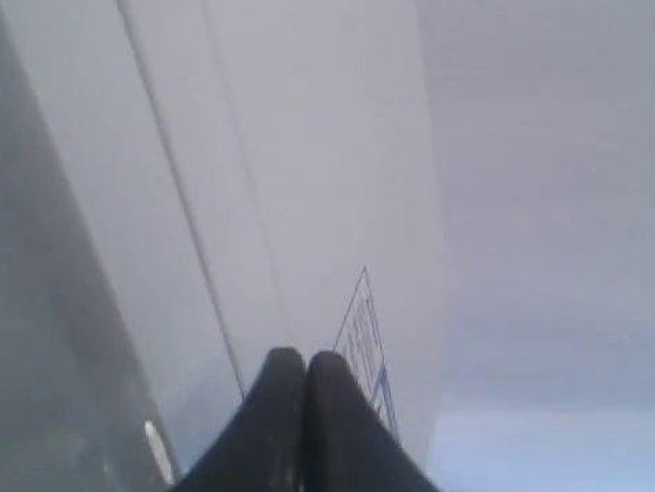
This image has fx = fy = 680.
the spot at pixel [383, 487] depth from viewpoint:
3 in.
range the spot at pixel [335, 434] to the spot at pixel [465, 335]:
21 in.
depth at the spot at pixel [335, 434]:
4 in.
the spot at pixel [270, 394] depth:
4 in.
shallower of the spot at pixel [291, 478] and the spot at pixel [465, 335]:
The spot at pixel [291, 478].
